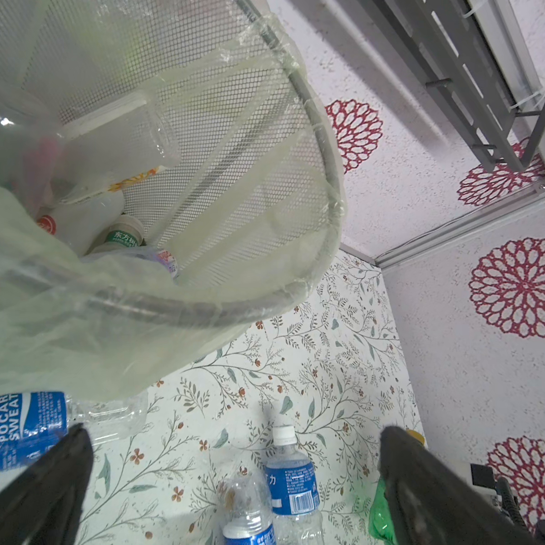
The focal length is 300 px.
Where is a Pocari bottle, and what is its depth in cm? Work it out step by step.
Pixel: (291, 479)
Opposite edges: (270, 490), (316, 482)
Size in pixels = sqrt((316 - 270)^2 + (490 - 482)^2) = 47 px
True size ≈ 5.6 cm
Depth = focal length * true size / size in pixels = 300 * 5.6 / 47 = 35.7 cm
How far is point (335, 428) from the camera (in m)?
0.511
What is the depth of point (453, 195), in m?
0.682
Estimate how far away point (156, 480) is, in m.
0.325
